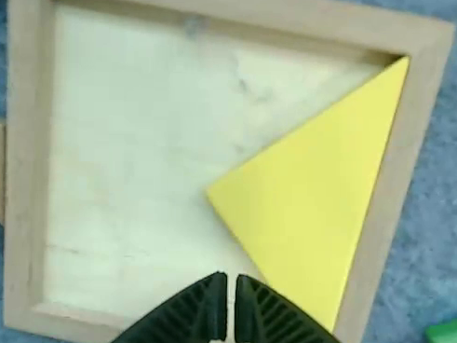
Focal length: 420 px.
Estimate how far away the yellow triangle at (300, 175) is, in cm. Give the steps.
Physical size: about 3.7 cm
Opposite edges: (246, 160), (371, 196)
Size in the image = sqrt((371 - 246)^2 + (196 - 160)^2) = 130 px
Depth = focal length * physical size / size in the image = 420 * 3.7 / 130 = 12.0 cm
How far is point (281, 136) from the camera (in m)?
0.123
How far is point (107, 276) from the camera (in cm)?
14.3
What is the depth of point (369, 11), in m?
0.109
